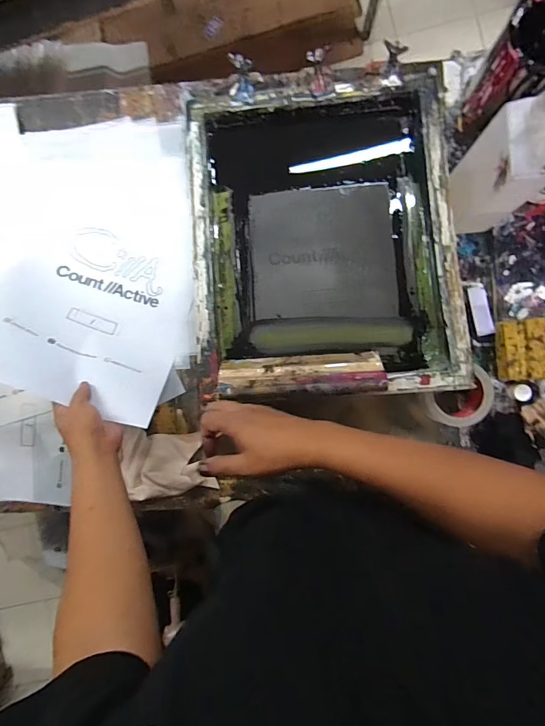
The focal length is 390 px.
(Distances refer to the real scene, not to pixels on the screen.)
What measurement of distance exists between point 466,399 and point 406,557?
12.61 inches

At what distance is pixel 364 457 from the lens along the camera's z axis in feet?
1.207

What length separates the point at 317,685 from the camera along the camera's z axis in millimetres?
392

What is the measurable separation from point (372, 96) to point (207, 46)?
1351 mm

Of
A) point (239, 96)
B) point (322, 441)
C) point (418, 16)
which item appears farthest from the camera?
point (418, 16)

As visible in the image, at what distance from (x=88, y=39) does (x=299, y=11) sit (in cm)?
83.9

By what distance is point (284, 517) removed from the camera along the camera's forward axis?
47.8cm

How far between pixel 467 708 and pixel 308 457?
0.849ft

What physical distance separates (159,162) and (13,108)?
27.7cm

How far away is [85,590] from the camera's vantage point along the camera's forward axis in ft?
1.253

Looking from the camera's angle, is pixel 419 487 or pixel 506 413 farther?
pixel 506 413

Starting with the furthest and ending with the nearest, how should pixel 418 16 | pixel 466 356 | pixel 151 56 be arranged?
pixel 418 16 > pixel 151 56 > pixel 466 356

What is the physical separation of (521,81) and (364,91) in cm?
21.8

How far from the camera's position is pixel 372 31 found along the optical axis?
148.5cm

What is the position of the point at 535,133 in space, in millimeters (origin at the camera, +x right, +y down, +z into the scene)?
(300, -262, 441)

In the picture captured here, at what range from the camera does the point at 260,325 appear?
631 millimetres

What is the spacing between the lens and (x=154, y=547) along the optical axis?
60.87 inches

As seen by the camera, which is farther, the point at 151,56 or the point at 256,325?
the point at 151,56

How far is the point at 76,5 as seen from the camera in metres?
1.131

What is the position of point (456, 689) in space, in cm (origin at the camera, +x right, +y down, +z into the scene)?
(16.9, 30.0, 35.4)

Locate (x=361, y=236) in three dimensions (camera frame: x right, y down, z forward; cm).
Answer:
(14.7, -20.7, 63.2)

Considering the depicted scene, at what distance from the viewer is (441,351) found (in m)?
0.597

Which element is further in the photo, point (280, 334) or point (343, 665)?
point (280, 334)
